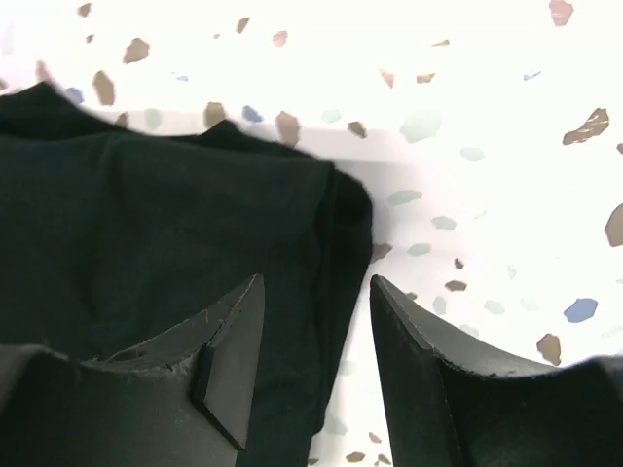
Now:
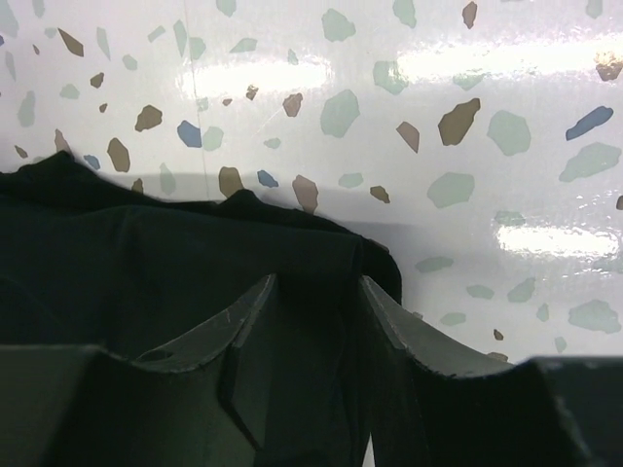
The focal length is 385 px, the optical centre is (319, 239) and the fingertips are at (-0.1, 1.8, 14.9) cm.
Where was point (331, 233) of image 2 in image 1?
[308, 160]
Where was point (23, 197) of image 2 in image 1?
[1, 128]
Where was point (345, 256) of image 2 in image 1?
[318, 179]
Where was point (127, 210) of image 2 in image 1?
[108, 138]
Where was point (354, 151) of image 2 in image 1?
[335, 87]
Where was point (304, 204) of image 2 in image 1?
[285, 140]
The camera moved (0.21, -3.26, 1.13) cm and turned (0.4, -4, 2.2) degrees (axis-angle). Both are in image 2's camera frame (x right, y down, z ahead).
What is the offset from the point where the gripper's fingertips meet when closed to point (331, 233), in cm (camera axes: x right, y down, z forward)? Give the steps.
Same point in image 1: (308, 160)
Lens distortion: small
Without the rotation = (308, 160) rotated by (-0.4, 4, -2.2) degrees = (332, 163)
Disparity in y = 163 - 233 = -70 px
Pixels from centre = 163 - 239 = -76 px
Depth = (focal length * move down - pixels from centre * move ahead) / disparity = (385 * (-3.26) - (-76) * 1.13) / (-70) = (-1255.1 - (-85.88)) / (-70) = -1169.22 / (-70) = 16.7 cm
Right of the camera = (x - centre x) * depth / focal length = (331 - 319) * 16.7 / 385 = 0.5 cm
Down from the camera = (y - centre y) * depth / focal length = (233 - 239) * 16.7 / 385 = -0.3 cm
From the fingertips = (right, down, depth) - fingertips = (0.5, -0.3, 16.7) - (-0.1, 1.8, 14.9) = (0.6, -2.1, 1.8) cm
Is that point where the fingertips would close? no
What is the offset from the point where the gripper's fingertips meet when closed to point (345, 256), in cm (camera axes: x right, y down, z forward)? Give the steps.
Same point in image 1: (318, 179)
Lens distortion: small
Without the rotation = (318, 179) rotated by (-0.4, 4, -2.2) degrees = (343, 181)
Disparity in y = 181 - 256 = -75 px
Pixels from centre = 181 - 239 = -58 px
Depth = (focal length * move down - pixels from centre * move ahead) / disparity = (385 * (-3.26) - (-58) * 1.13) / (-75) = (-1255.1 - (-65.54)) / (-75) = -1189.56 / (-75) = 15.9 cm
Right of the camera = (x - centre x) * depth / focal length = (345 - 319) * 15.9 / 385 = 1.1 cm
Down from the camera = (y - centre y) * depth / focal length = (256 - 239) * 15.9 / 385 = 0.7 cm
From the fingertips = (right, down, depth) - fingertips = (1.1, 0.7, 15.9) - (-0.1, 1.8, 14.9) = (1.2, -1.1, 1.0) cm
Is that point where the fingertips would close? maybe
